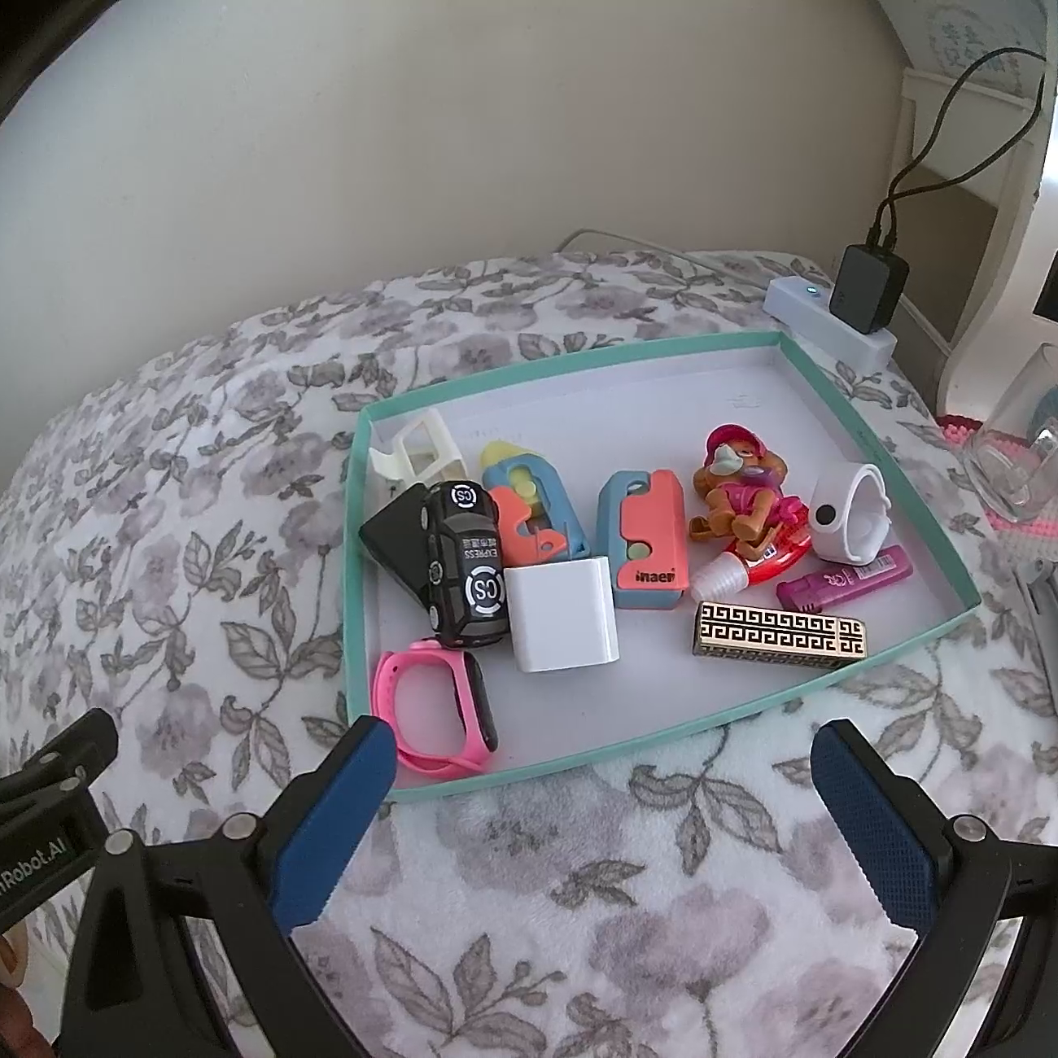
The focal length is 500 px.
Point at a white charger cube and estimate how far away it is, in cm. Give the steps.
Pixel: (561, 604)
Endpoints: (555, 562), (567, 668)
Apparent size = sqrt((567 - 555)^2 + (668 - 562)^2) = 107 px
True size: about 4.2 cm
Depth = focal length * true size / apparent size = 500 * 4.2 / 107 = 19.6 cm
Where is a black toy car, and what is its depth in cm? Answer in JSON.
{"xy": [466, 582], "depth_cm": 19.4}
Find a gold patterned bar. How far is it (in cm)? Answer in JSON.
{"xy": [728, 630], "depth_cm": 20.9}
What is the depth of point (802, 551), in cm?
23.0
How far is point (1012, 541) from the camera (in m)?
0.261
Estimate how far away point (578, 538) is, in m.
0.231
